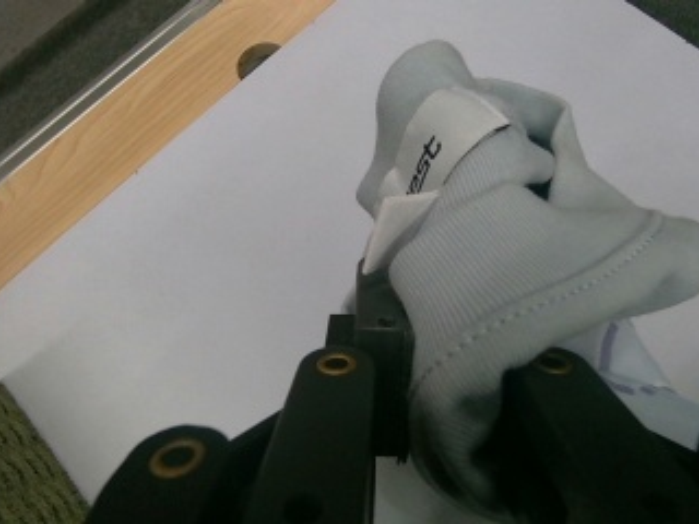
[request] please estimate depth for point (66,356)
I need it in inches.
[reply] Approx. 14.1 inches.
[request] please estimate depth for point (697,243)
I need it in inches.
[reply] Approx. 3.2 inches.
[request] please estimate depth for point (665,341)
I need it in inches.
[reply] Approx. 12.6 inches.
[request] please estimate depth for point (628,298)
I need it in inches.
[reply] Approx. 3.1 inches.
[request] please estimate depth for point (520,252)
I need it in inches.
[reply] Approx. 3.2 inches.
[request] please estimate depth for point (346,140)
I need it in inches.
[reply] Approx. 15.2 inches.
